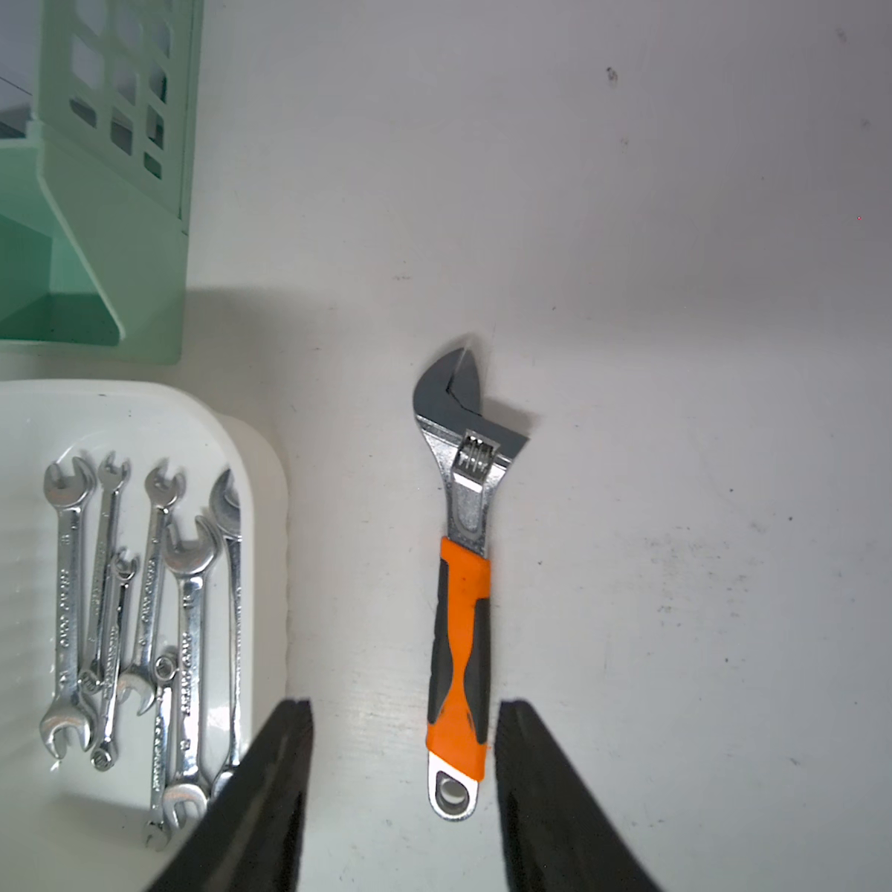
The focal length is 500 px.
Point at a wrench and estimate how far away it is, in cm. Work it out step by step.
Position in the image: (70, 490)
Opposite edges: (66, 729), (70, 476)
Apparent size = √((70 - 66)² + (729 - 476)²) = 253 px
Physical size ≈ 12.9 cm
Distance = focal length · physical size / apparent size = 500 · 12.9 / 253 = 25.5 cm
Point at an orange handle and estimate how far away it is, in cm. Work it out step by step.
Position in the image: (456, 741)
Opposite edges: (432, 658), (489, 660)
Apparent size = √((489 - 432)² + (660 - 658)²) = 57 px
Physical size ≈ 2.6 cm
Distance = focal length · physical size / apparent size = 500 · 2.6 / 57 = 22.8 cm
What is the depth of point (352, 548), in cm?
24.7
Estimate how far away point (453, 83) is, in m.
0.238
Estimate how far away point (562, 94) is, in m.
0.230
